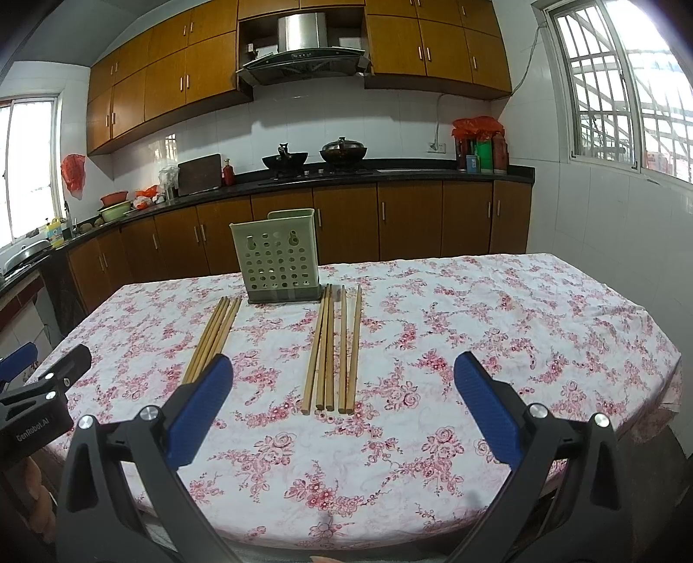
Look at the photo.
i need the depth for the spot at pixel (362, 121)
Approximately 180.5 cm.
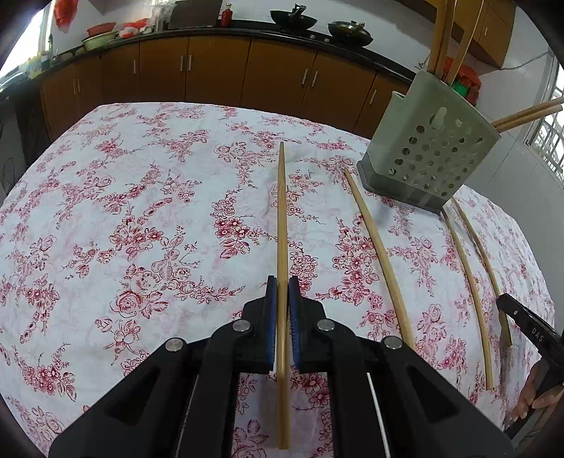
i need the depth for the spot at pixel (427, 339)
Approximately 12.4 cm.
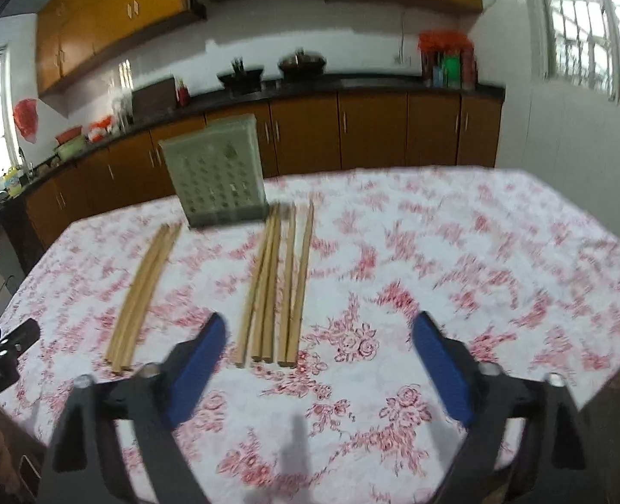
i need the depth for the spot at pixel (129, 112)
Approximately 156.7 cm.
